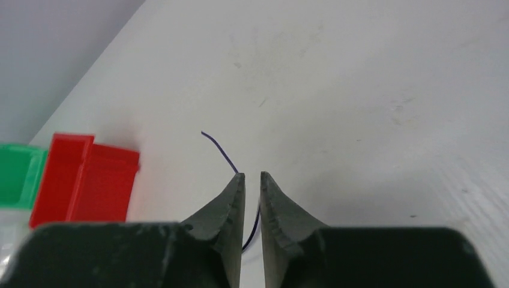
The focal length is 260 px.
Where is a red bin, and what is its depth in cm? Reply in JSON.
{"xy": [90, 169], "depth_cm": 32.8}
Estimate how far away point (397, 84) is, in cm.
21.3
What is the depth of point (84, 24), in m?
0.51
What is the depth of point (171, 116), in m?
0.37
